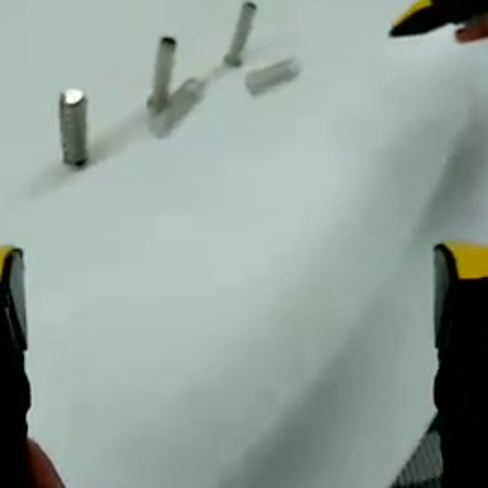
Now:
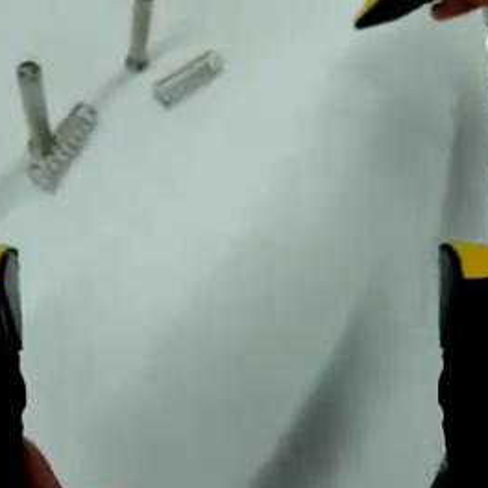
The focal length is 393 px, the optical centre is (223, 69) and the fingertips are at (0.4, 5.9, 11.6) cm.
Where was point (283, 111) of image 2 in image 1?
[345, 110]
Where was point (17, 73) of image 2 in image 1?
[160, 42]
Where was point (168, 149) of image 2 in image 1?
[253, 130]
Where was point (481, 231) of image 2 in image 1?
out of view
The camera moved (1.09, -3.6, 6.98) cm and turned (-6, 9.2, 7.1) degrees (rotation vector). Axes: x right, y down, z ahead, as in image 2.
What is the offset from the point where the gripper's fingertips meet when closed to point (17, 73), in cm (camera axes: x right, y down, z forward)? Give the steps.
Same point in image 1: (160, 42)
Lens distortion: too large to triangulate
Estimated depth: about 15.7 cm
Right of the camera: about -9.1 cm
Down from the camera: about 0.2 cm
Offset = (right, down, depth) - fingertips = (-9.1, 0.2, 15.7) - (0.4, 5.9, 11.6) = (-9.5, -5.7, 4.1) cm
Would closing now pinch that exact spot? no
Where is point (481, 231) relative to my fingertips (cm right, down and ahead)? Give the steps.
Same point in image 1: out of view, so can't triangulate
Estimated depth: about 20.9 cm
Right of the camera: about 17.7 cm
Down from the camera: about 11.1 cm
Offset = (right, down, depth) - fingertips = (17.7, 11.1, 20.9) - (0.4, 5.9, 11.6) = (17.3, 5.2, 9.3) cm
Would closing now pinch that exact spot? no
